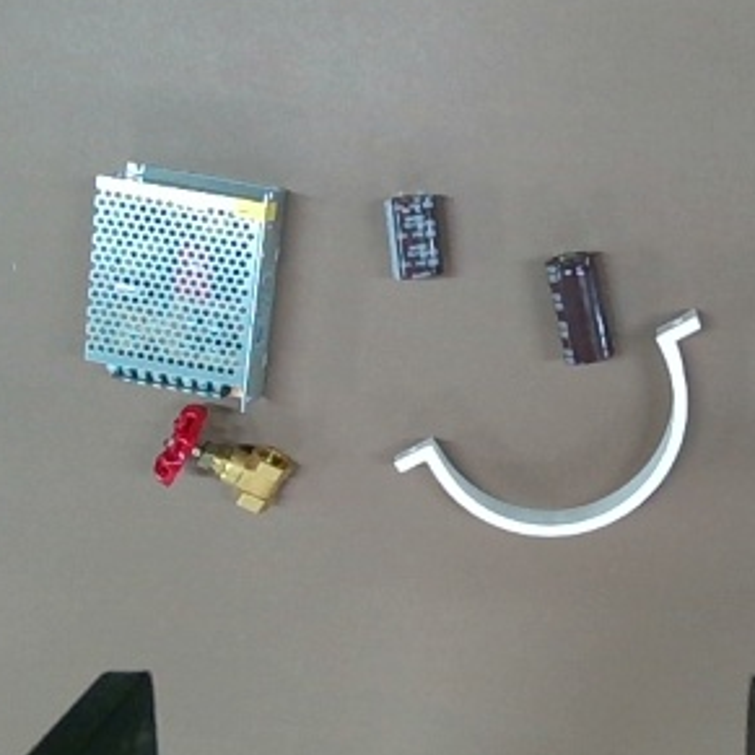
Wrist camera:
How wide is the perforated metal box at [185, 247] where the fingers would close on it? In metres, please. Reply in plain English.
About 0.105 meters across.

